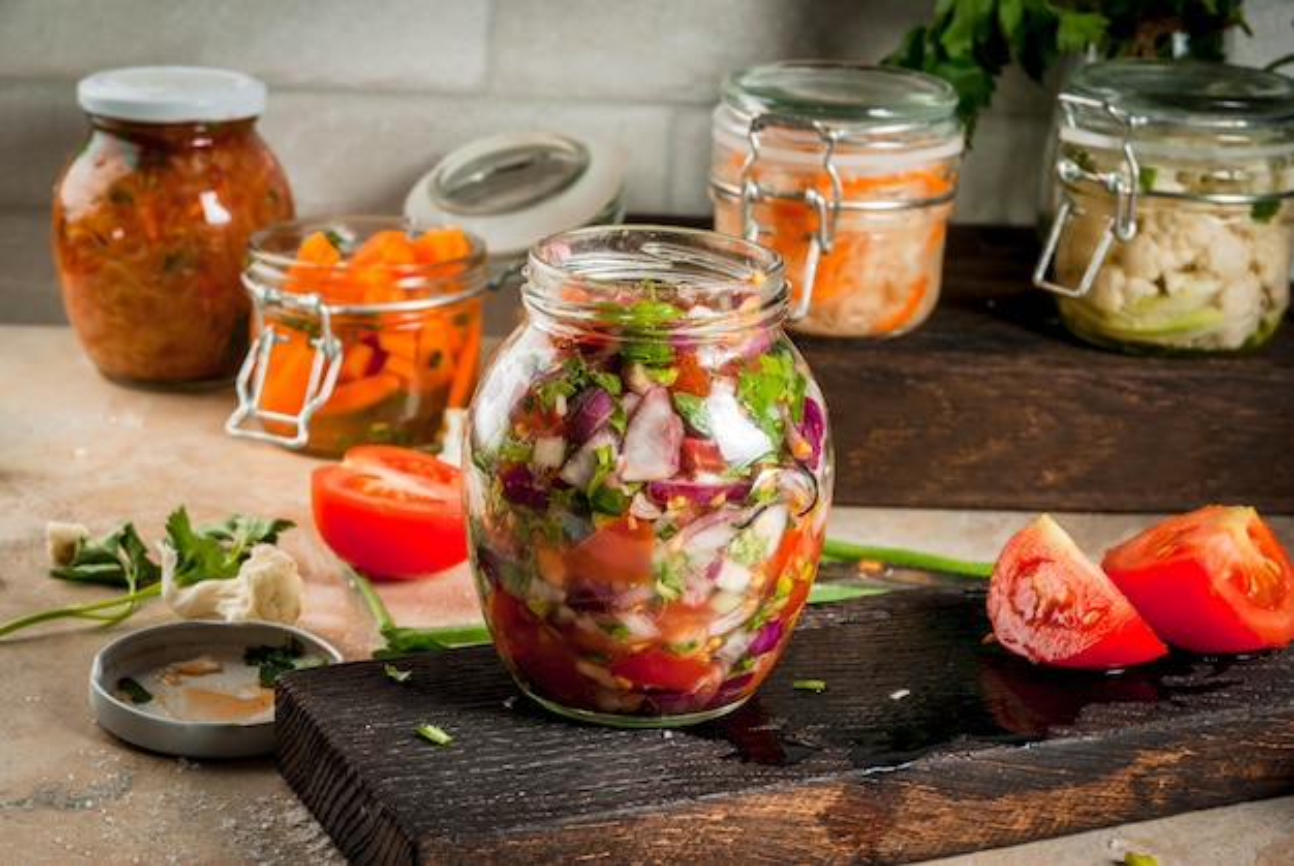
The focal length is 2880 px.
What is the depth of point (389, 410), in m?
1.078
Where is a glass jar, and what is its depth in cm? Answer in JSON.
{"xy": [648, 478], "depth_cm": 80.0}
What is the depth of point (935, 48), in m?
1.125
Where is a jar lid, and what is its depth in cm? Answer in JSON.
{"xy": [842, 94], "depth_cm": 106.0}
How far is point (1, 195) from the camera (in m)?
1.217
